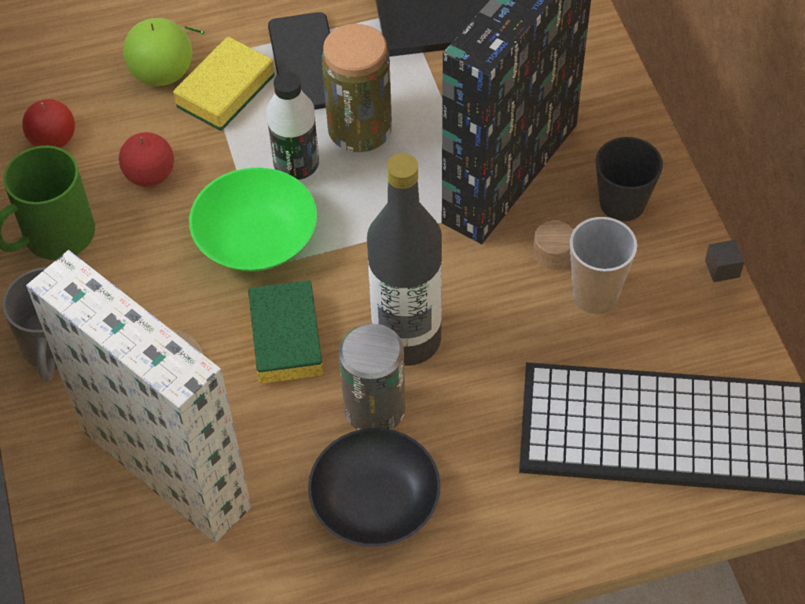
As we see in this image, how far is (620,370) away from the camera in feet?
5.55

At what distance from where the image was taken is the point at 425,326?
1.66m

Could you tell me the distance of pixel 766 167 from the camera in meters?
1.97

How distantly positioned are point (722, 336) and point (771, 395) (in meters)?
0.10

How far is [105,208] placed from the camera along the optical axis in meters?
1.84

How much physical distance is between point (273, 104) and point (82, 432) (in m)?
0.42

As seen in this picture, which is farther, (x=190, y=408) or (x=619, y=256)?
(x=619, y=256)

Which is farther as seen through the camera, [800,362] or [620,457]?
[800,362]

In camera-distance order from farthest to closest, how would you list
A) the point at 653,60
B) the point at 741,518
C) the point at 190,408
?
the point at 653,60, the point at 741,518, the point at 190,408

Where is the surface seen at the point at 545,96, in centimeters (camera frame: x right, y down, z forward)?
(16.0, -22.9, 174.8)

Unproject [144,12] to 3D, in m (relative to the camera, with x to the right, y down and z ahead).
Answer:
(-0.332, -0.372, 2.019)

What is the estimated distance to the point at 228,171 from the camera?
6.141 feet

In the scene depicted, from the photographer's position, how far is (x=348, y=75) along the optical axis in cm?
176.9

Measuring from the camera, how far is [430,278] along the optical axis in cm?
159.5

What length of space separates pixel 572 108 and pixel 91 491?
0.71 metres

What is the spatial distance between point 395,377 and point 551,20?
0.41 meters

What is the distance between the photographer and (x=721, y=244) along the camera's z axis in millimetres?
1761
